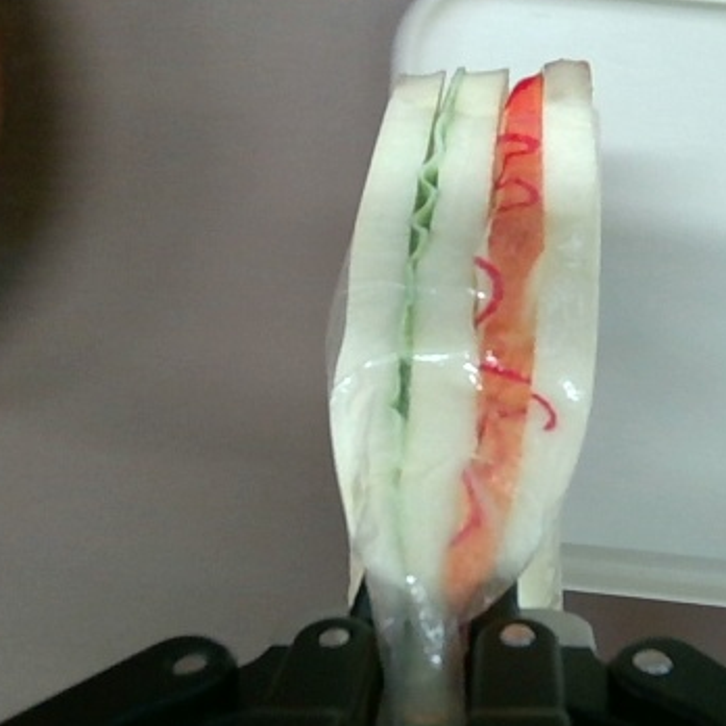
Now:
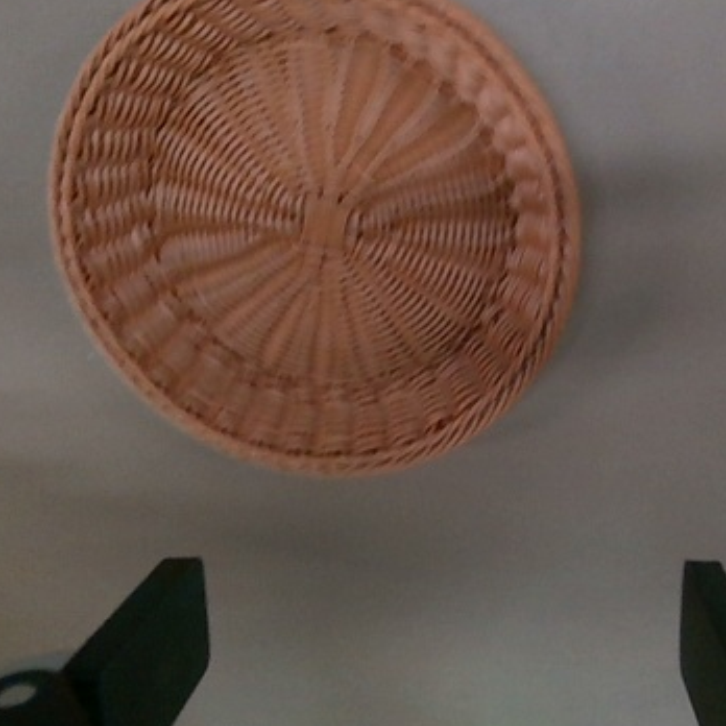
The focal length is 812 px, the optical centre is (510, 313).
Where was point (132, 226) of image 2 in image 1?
out of view
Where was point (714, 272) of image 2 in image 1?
[256, 241]
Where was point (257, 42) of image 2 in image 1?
out of view
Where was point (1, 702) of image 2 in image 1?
on the gripper
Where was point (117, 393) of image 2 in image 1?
out of view
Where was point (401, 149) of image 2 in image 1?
out of view
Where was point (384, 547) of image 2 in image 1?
out of view
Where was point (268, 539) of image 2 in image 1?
out of view
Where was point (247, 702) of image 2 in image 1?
out of view
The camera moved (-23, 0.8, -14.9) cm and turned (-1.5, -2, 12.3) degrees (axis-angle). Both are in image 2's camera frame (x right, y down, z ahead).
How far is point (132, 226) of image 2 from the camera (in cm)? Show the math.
In image 1: out of view, so can't triangulate
Depth by eye ≈ 47.6 cm
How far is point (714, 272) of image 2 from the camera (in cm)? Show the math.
In image 1: (256, 241)
Lens distortion: small
Corrected for the turn = (256, 241) rotated by (1.5, 2, -12.3) degrees = (275, 273)
Shift in x = 275 − 714 = -439 px
Pixels from centre = 275 − 510 = -235 px
Depth = (focal length × move right − pixels from centre × move ahead) ÷ shift = (812 × (-23) − (-235) × (-14.9)) ÷ (-439) = (-18676 − 3501.5) ÷ (-439) = -22177.5 ÷ (-439) = 50.5 cm
